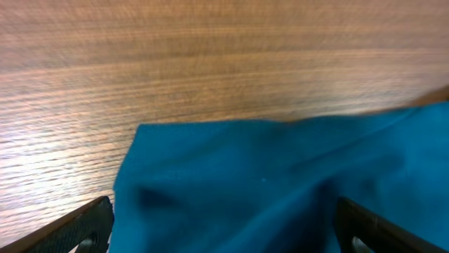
> How far do I need to slide sideways to line up with the blue cloth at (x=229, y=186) (centimeters)? Use signs: + is right.
0.4
> How far is the blue cloth in front of your fingers, counting only the direction they point (centimeters)?
3.9
